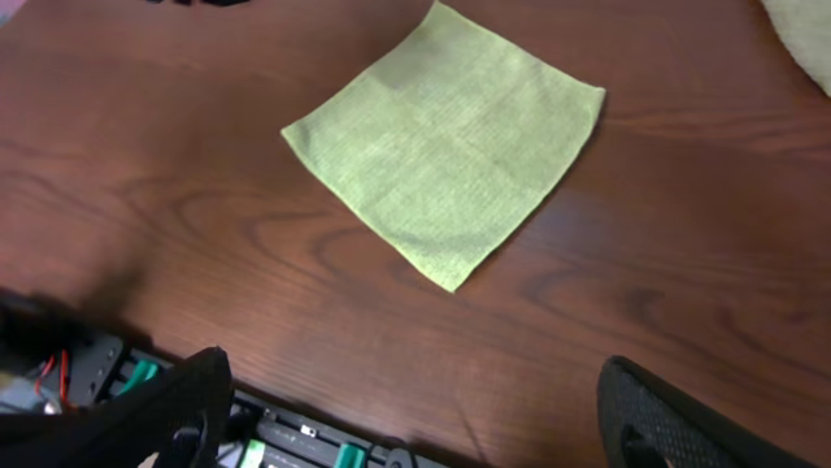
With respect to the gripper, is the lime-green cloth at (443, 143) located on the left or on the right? Going by the photo, right.
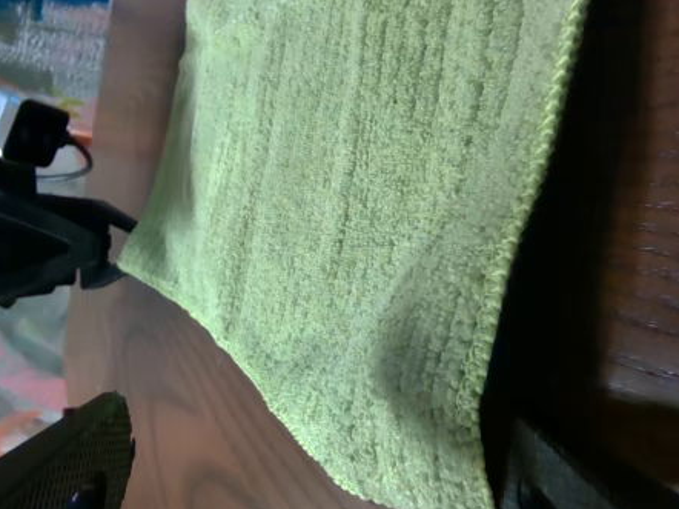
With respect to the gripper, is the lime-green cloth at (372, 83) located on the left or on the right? Going by the photo, right.
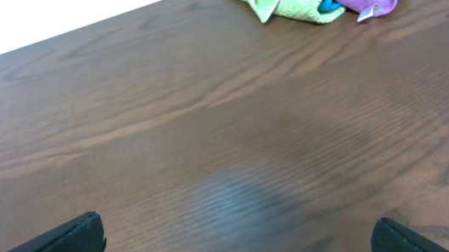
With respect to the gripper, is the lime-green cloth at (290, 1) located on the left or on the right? Going by the photo, right.
